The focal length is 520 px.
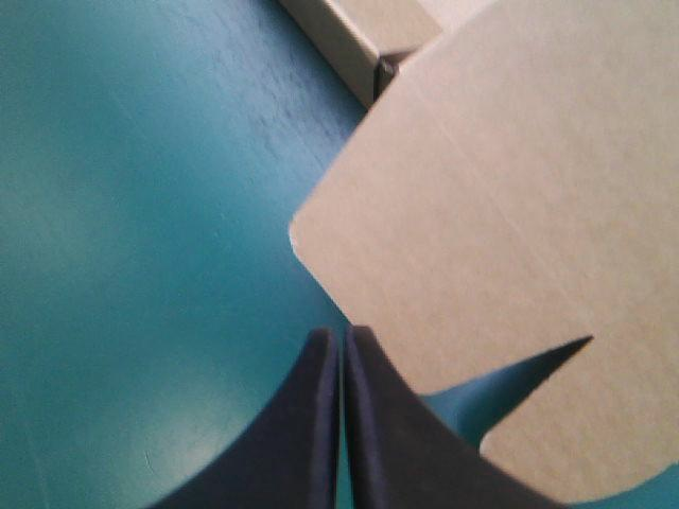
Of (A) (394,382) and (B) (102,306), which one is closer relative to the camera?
(A) (394,382)

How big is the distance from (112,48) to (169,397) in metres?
0.25

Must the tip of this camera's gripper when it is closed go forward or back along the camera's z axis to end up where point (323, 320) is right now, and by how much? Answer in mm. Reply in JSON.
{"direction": "forward", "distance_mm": 220}

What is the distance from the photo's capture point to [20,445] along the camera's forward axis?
1.138ft

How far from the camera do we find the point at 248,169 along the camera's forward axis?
0.36 m

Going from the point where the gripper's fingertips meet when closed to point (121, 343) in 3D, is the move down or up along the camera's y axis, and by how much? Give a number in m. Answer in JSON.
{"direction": "down", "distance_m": 0.045}

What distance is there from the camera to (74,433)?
1.130ft

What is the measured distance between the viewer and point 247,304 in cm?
34.6

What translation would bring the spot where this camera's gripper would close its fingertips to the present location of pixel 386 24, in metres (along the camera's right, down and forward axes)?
(0.026, -0.140, 0.160)

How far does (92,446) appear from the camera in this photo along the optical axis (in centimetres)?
34.2

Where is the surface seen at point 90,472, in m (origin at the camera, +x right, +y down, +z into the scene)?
(-0.157, 0.157, 0.340)

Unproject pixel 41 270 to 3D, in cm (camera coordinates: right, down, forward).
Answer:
(-20.1, 2.9, 36.3)

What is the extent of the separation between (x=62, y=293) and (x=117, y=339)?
51mm

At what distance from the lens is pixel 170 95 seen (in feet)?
1.23

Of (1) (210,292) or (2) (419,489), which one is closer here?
(2) (419,489)

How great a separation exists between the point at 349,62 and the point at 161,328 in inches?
8.22

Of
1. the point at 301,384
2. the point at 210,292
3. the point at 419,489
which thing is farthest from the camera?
the point at 210,292

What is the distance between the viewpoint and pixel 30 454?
34.6cm

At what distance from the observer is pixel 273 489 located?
0.06 m

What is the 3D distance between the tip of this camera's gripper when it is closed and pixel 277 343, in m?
0.23

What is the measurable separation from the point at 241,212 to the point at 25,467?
0.22 meters

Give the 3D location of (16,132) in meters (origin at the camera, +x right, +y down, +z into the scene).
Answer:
(-0.229, -0.069, 0.381)

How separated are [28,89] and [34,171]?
6.3 centimetres

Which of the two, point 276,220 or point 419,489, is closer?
point 419,489

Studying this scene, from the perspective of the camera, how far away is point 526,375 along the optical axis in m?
0.32

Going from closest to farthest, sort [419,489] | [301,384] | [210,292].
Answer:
[419,489], [301,384], [210,292]

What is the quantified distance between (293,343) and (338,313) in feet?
0.12
